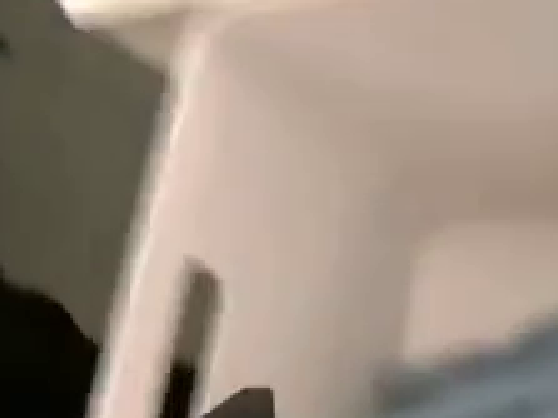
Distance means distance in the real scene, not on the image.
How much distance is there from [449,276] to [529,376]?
168mm

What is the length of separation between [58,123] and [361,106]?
1.91m

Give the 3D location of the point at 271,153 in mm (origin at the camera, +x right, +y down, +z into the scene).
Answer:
(-3, -25, 384)

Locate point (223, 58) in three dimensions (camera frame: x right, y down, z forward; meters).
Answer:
(-0.023, -0.063, 0.355)

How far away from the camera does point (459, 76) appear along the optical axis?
0.35m

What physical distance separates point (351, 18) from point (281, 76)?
0.174 feet

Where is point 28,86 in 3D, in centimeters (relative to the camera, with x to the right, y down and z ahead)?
(-68.0, -32.9, 230.7)

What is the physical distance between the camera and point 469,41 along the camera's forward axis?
0.33m

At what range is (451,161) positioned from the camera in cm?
42.2

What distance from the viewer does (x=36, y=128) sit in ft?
7.35

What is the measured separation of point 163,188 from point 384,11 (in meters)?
0.11

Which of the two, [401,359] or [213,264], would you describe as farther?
[401,359]

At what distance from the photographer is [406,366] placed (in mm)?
471

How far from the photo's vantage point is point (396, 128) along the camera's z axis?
1.323 ft

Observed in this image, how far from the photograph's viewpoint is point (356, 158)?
1.397 feet

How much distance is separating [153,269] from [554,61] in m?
0.18

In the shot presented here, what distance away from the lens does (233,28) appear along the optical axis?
1.144 ft

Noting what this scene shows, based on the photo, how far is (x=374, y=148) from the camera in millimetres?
423

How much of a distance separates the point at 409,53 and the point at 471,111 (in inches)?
1.99
